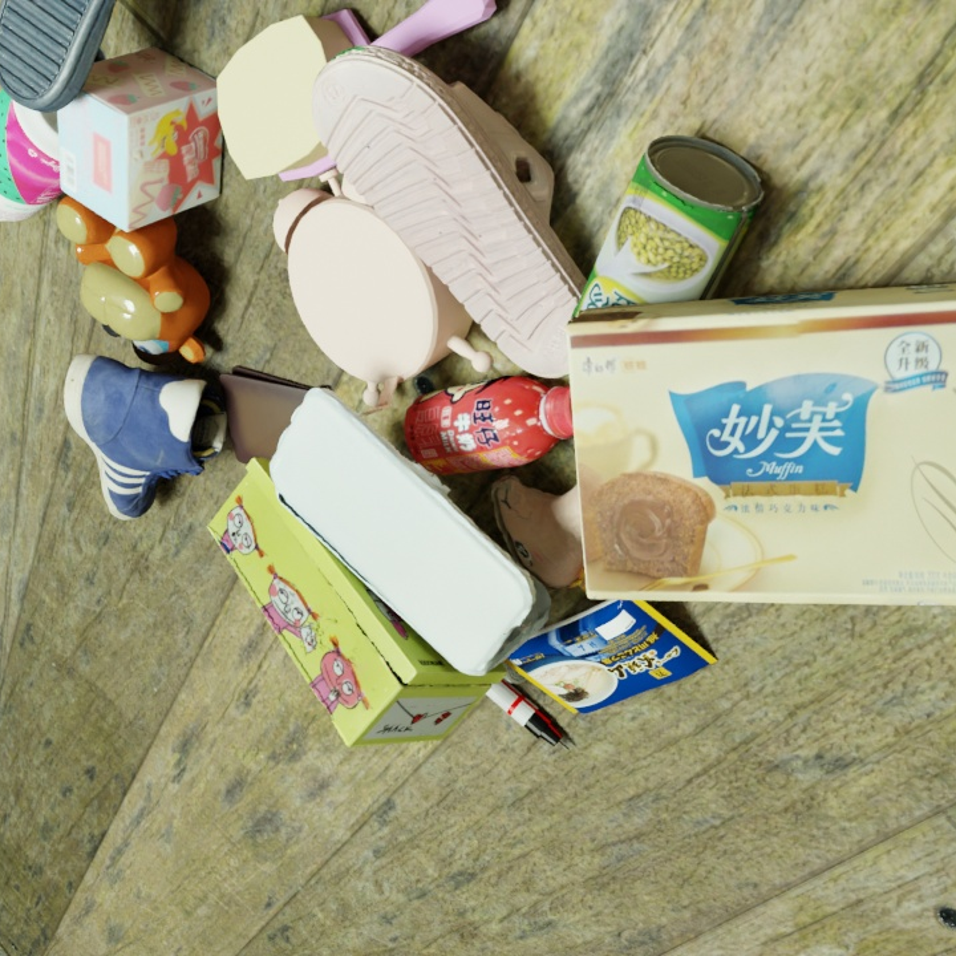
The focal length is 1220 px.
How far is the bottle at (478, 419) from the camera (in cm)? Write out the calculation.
Endpoints: (405, 442), (571, 409)
Physical size ~ 11.2 cm
Size in the image = sqrt((571 - 405)**2 + (442 - 409)**2) = 169 px
Distance from the camera = focal length * physical size / size in the image = 1220 * 11.2 / 169 = 80.9 cm
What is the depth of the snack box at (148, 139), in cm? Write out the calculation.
Endpoints: (138, 50), (138, 228)
Physical size ~ 13.0 cm
Size in the image = 228 - 50 = 178 px
Distance from the camera = focal length * physical size / size in the image = 1220 * 13.0 / 178 = 89.1 cm
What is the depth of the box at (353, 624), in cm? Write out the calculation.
Endpoints: (211, 520), (450, 732)
Physical size ~ 23.6 cm
Size in the image = sqrt((450 - 211)**2 + (732 - 520)**2) = 319 px
Distance from the camera = focal length * physical size / size in the image = 1220 * 23.6 / 319 = 90.3 cm
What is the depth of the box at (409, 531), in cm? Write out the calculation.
Endpoints: (291, 418), (518, 646)
Physical size ~ 21.9 cm
Size in the image = sqrt((518 - 291)**2 + (646 - 418)**2) = 322 px
Distance from the camera = focal length * physical size / size in the image = 1220 * 21.9 / 322 = 83.0 cm
